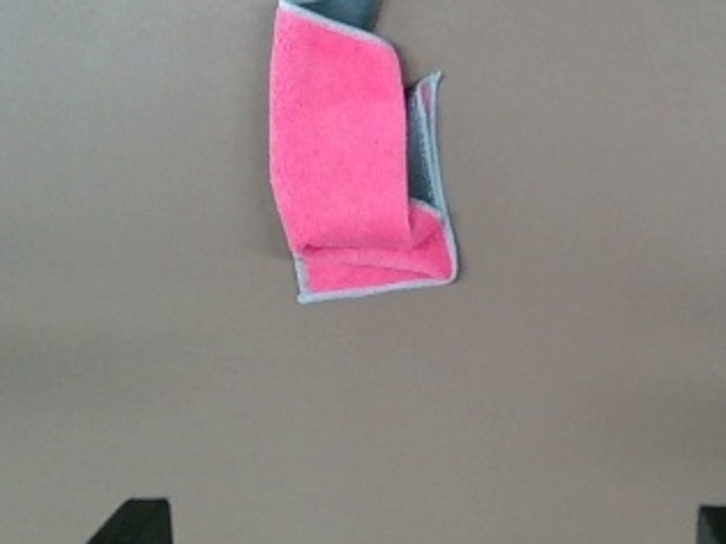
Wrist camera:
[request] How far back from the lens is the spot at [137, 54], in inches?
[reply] 23 inches
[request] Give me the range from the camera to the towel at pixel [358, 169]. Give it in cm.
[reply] 54 centimetres
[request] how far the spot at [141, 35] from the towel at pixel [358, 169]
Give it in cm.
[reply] 16 centimetres
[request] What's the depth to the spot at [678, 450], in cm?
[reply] 58 centimetres
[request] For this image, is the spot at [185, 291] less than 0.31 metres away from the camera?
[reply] no
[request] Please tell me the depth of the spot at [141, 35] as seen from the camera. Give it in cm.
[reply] 58 centimetres
